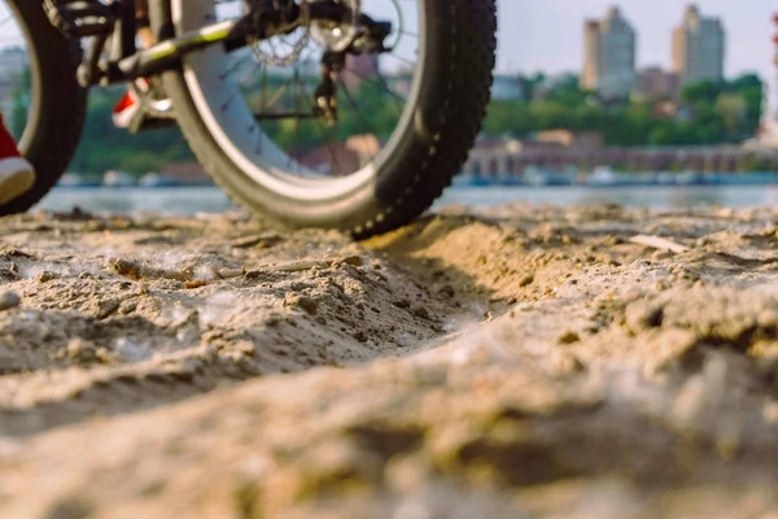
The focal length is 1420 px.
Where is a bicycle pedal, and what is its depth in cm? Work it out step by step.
Position in the image: (149, 123)
Edge pixels: (127, 127), (176, 122)
Span in pixels = √((176 − 127)² + (127 − 122)²) = 49 px
True span ≈ 10.8 cm
Distance from the camera = focal length × true span / span in pixels = 1420 × 10.8 / 49 = 313.0 cm
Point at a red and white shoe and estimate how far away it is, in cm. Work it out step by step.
Position in the image: (139, 113)
Edge pixels: (113, 118), (169, 99)
Span in pixels = √((169 − 113)² + (118 − 99)²) = 59 px
True span ≈ 12.9 cm
Distance from the camera = focal length × true span / span in pixels = 1420 × 12.9 / 59 = 310.5 cm
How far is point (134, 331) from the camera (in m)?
2.91
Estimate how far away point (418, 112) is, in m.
3.02
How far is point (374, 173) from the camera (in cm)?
303.4
